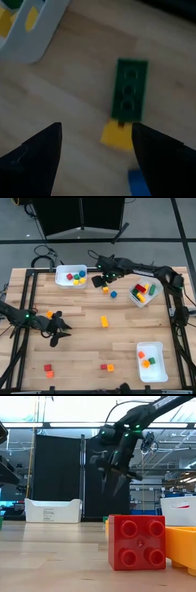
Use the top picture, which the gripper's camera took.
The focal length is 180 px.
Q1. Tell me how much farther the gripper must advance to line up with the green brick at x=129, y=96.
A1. approximately 7.5 centimetres

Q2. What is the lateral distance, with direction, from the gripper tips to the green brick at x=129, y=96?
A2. right by 3.8 centimetres

